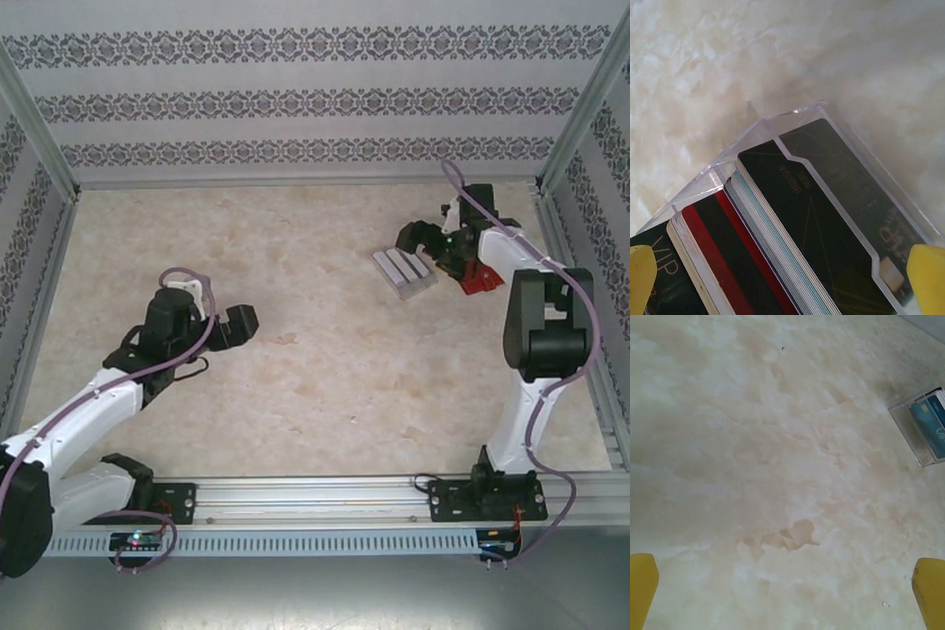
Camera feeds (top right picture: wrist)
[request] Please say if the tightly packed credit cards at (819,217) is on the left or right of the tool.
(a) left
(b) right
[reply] (b) right
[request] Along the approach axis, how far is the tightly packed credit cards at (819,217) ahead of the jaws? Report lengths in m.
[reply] 0.016 metres
